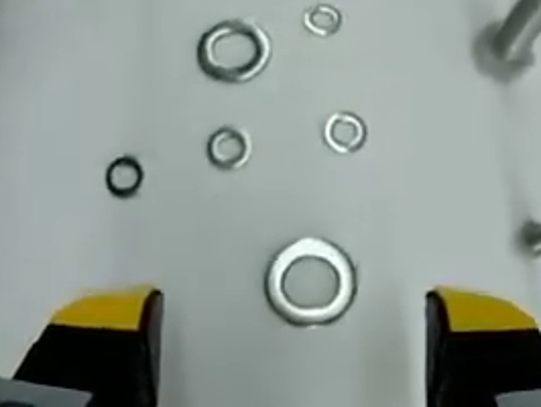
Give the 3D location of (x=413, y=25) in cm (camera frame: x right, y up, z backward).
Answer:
(7.4, 8.9, -19.9)

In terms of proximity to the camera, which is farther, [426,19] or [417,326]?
[426,19]

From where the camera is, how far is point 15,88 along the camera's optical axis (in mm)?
195

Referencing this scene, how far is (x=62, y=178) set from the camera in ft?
0.597

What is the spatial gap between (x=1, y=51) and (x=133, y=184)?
0.122 m

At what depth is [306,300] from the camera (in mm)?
167

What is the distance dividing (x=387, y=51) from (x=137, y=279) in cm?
15.4

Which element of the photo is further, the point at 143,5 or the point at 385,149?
the point at 143,5

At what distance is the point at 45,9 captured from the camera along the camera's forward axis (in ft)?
0.682

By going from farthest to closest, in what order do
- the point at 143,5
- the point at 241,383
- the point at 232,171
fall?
the point at 143,5 → the point at 232,171 → the point at 241,383

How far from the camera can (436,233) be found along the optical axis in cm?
17.2

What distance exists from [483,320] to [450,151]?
109 mm

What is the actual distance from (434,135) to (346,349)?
0.327ft

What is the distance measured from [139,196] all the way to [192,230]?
0.028 m

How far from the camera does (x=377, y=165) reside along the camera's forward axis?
0.592 ft

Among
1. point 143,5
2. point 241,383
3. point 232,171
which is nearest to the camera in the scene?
point 241,383

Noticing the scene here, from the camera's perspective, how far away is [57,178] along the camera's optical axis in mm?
182

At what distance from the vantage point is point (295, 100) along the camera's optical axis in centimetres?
18.9

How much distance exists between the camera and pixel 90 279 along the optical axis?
0.170m

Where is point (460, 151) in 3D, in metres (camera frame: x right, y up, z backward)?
(0.085, 0.020, -0.181)

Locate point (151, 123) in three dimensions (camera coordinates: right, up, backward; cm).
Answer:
(-5.4, 3.5, -18.8)

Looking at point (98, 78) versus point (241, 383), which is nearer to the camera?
point (241, 383)

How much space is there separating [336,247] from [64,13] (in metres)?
0.191
